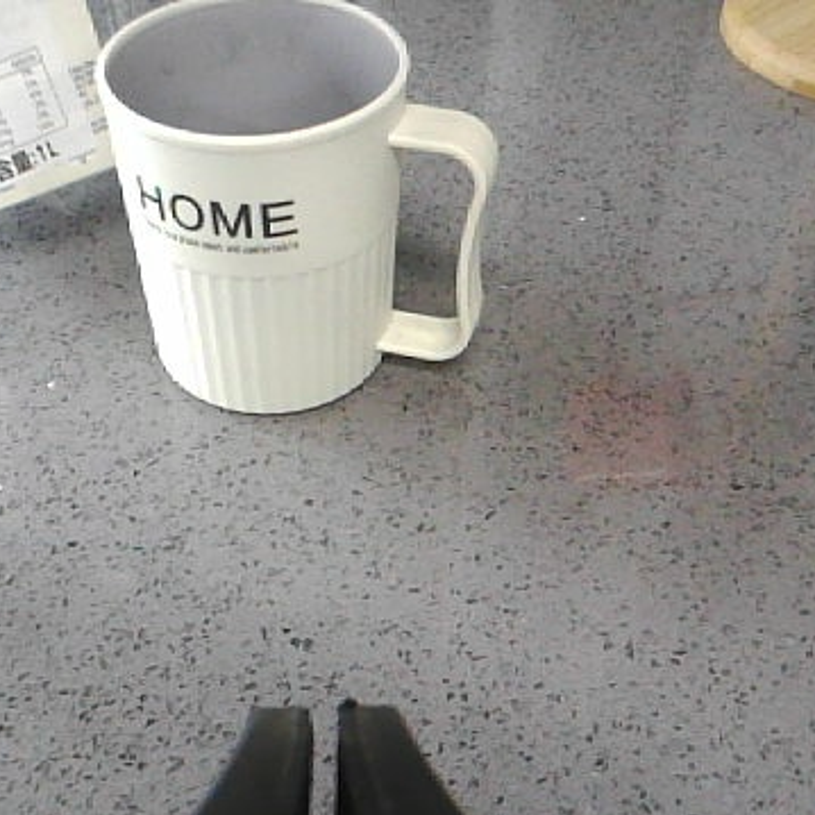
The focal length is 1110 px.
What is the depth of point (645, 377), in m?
0.355
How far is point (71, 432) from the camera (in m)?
0.343
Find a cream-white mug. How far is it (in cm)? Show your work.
Location: (271, 194)
Edge pixels: (129, 230), (497, 149)
Apparent span = √((497 - 129)² + (230 - 149)²) = 377 px
Physical span ≈ 10.3 cm
Depth = focal length · physical span / apparent span = 1110 · 10.3 / 377 = 30.3 cm
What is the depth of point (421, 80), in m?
0.478
